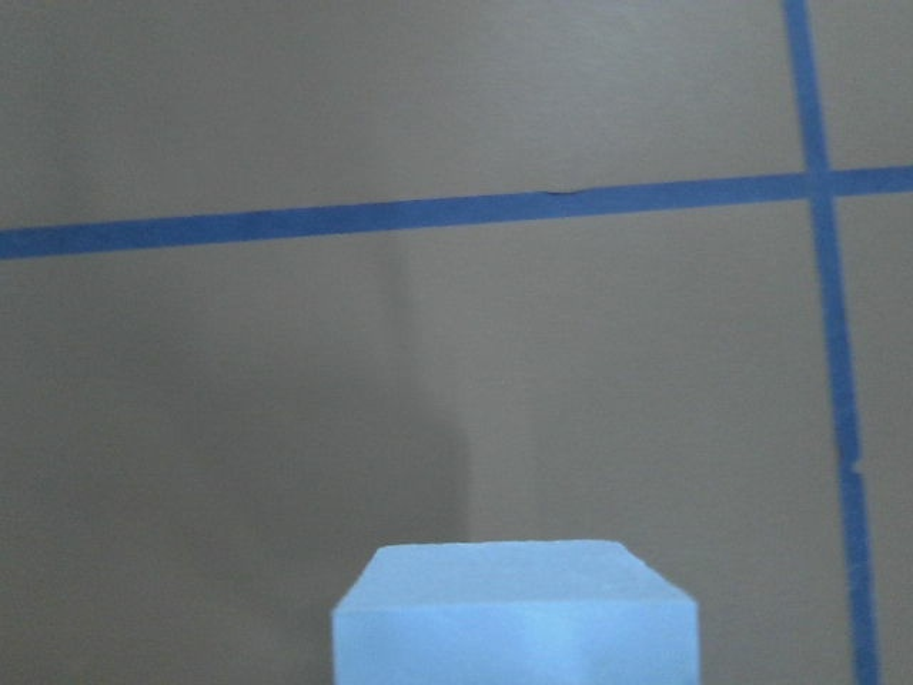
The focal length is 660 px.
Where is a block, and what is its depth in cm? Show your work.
Pixel: (562, 612)
Edge pixels: (333, 612), (696, 612)
Span in pixels = 696 − 333 = 363 px
Real span ≈ 6.1 cm
Distance from the camera = focal length × real span ÷ span in pixels = 660 × 6.1 ÷ 363 = 11.1 cm
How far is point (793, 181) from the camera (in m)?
0.239
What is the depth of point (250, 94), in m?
0.226
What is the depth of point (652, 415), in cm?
23.0
